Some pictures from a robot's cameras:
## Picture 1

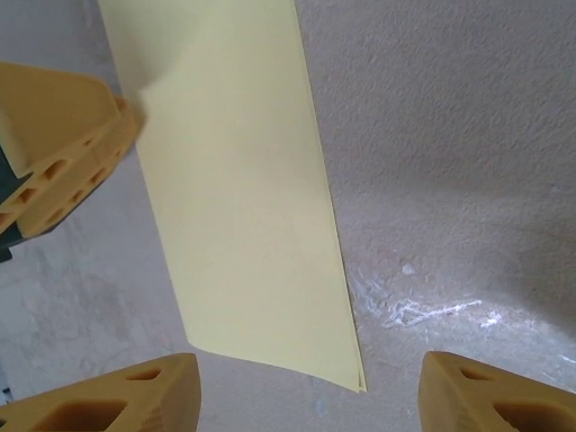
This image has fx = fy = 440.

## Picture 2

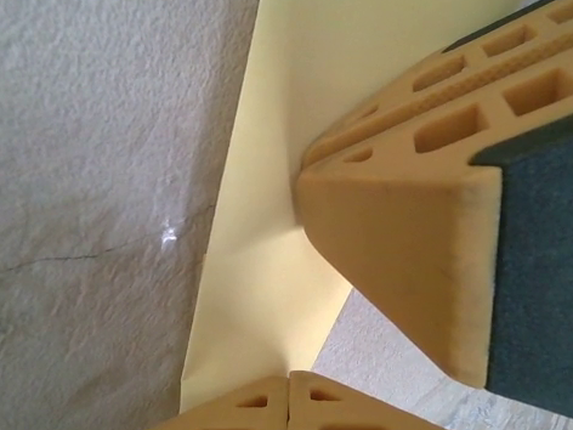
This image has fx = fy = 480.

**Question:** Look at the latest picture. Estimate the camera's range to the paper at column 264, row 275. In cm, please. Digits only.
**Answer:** 8.9

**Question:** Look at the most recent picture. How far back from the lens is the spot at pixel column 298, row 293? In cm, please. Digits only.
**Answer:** 9.5

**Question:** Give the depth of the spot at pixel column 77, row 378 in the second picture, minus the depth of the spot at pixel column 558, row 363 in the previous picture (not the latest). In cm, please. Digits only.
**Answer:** -2.5

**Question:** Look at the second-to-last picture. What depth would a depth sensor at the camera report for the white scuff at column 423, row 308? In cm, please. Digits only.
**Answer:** 11.9

